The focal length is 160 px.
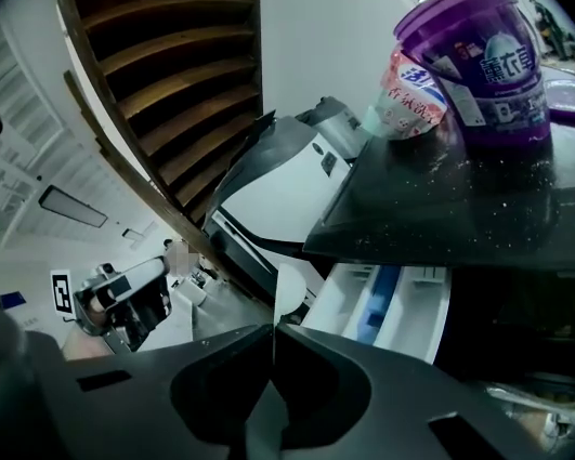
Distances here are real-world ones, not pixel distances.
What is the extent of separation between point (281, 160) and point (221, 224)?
13.99 inches

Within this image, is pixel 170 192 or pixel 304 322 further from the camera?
pixel 170 192

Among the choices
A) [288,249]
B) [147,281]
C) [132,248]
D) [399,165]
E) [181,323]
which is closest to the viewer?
[147,281]

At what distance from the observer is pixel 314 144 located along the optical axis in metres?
0.554

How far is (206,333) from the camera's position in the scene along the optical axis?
2204mm

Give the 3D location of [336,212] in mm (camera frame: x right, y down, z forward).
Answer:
(83, -30, 274)

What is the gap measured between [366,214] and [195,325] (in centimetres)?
376.5

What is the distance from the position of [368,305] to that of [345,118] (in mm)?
1151

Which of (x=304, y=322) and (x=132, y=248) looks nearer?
(x=304, y=322)

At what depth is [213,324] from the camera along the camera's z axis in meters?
2.299

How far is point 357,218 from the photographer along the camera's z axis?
0.715 feet

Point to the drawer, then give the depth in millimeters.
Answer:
(386, 313), 157 millimeters

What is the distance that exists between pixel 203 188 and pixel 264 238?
119.1cm

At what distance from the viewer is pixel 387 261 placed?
0.141m

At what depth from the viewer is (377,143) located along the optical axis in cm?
39.2

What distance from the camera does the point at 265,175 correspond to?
1.461ft

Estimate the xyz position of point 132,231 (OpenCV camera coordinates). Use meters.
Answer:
(-3.354, -0.045, 2.677)

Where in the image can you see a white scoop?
(290, 286)

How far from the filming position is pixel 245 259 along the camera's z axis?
75.7 cm
